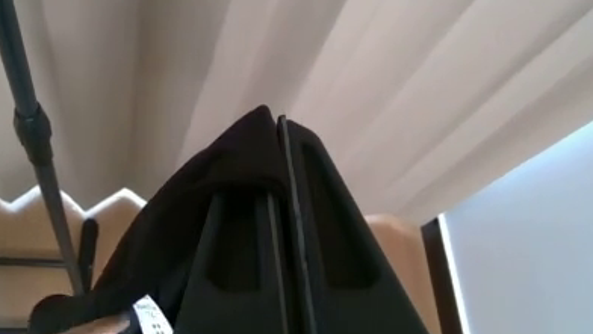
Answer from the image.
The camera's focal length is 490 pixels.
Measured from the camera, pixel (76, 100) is 86.3 cm away.
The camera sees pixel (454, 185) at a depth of 131.2 cm.
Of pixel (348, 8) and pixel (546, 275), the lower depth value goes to pixel (348, 8).
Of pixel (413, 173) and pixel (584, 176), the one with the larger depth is pixel (413, 173).
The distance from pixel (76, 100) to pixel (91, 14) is 23.8 cm.
